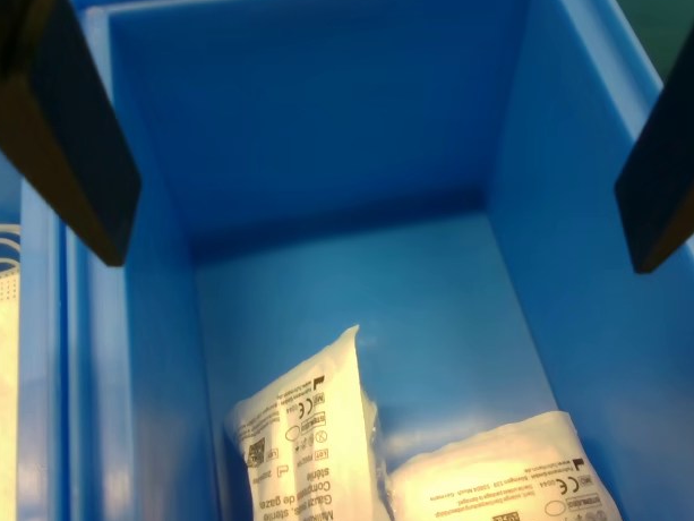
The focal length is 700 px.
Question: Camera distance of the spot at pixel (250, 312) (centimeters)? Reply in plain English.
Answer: 28.3 cm from the camera.

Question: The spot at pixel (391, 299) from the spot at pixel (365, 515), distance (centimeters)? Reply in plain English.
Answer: About 11.5 cm, straight-line.

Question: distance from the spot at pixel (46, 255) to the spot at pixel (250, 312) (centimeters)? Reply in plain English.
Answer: My estimate is 12.9 cm.

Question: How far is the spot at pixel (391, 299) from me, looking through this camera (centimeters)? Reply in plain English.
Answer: Looks like 28.5 cm.

